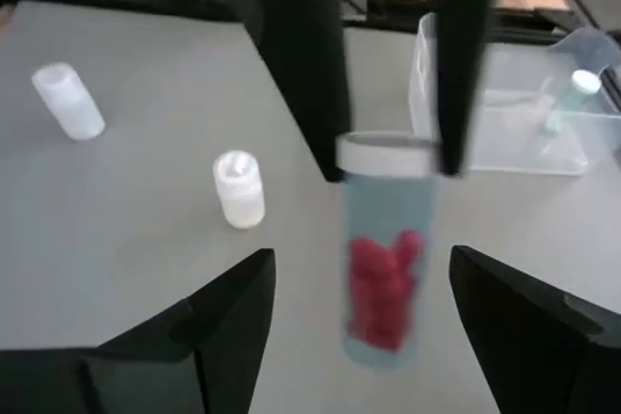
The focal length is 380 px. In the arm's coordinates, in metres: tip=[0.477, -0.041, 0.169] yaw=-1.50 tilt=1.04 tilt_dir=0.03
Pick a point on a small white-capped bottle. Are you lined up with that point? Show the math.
Small white-capped bottle: at (238, 180)
Going straight down, the gripper lands at: (370, 266)
Gap right in the image ≈ -0.071 m
Gap up in the image ≈ 0.121 m
Image right, in the arm's axes = (cos(yaw), sin(yaw)) = (cos(-1.50), sin(-1.50)) = (0.071, -0.997)
Image up, in the arm's axes = (-sin(yaw), cos(yaw)) = (0.997, 0.071)
Move = gap right * image right + gap up * image up = -0.071 * (0.071, -0.997) + 0.121 * (0.997, 0.071) = (0.116, 0.079) m
Goal = tip + move = (0.477, -0.041) + (0.116, 0.079) = (0.593, 0.038) m
Distance to move = sqrt(0.116^2 + 0.079^2) = 0.140 m
Lined up (within 0.02 m)? 0.140 >= 0.02, so no
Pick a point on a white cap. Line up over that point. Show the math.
White cap: at (585, 81)
Going straight down, the gripper lands at: (370, 266)
Gap right in the image ≈ 0.233 m
Gap up in the image ≈ 0.254 m
Image right, in the arm's axes = (cos(yaw), sin(yaw)) = (cos(-1.50), sin(-1.50)) = (0.071, -0.997)
Image up, in the arm's axes = (-sin(yaw), cos(yaw)) = (0.997, 0.071)
Move = gap right * image right + gap up * image up = 0.233 * (0.071, -0.997) + 0.254 * (0.997, 0.071) = (0.270, -0.214) m
Goal = tip + move = (0.477, -0.041) + (0.270, -0.214) = (0.747, -0.255) m
Distance to move = sqrt(0.270^2 + (-0.214)^2) = 0.345 m
Already lined up (within 0.02 m)? 0.345 >= 0.02, so no
